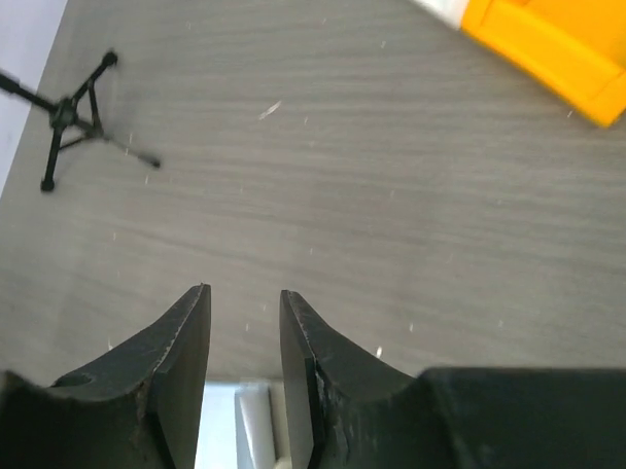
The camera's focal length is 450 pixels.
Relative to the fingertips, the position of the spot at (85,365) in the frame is lower.
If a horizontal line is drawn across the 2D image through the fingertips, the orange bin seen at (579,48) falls above it.
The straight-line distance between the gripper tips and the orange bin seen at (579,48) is 259 mm.
